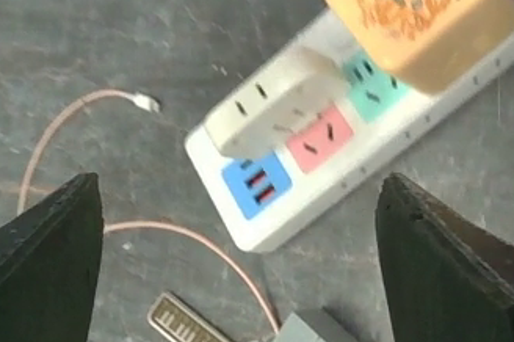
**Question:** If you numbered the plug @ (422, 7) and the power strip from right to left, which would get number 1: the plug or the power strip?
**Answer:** the plug

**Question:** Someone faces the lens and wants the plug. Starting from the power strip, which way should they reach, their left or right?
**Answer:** left

